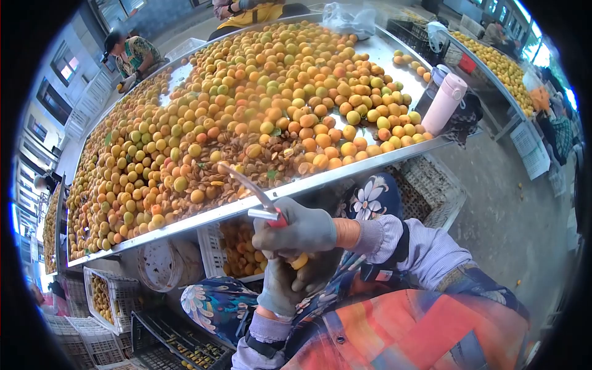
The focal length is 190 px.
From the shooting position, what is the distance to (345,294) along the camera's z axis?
1.138 ft

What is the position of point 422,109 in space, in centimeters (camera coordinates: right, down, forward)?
(36.9, -24.9, 45.4)

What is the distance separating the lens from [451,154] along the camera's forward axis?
89.0cm

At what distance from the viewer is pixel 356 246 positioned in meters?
0.254

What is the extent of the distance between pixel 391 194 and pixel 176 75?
115.7 centimetres

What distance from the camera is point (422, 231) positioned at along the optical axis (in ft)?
0.847

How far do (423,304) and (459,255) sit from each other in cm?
9.3

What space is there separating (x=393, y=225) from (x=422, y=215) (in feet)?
2.231

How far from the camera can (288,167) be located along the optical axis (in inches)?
17.75

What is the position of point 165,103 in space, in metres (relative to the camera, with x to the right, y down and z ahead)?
(-0.645, -0.417, 0.655)

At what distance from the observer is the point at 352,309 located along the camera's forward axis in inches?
9.72

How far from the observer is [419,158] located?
67.3cm

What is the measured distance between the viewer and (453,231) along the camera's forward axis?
716mm

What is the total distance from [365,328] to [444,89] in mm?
532

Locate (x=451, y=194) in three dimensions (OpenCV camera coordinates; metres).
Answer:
(0.630, 0.014, 0.612)

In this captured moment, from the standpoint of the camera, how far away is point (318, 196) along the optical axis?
0.851 metres

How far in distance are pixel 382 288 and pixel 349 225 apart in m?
0.198

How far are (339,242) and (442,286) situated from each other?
0.168 m
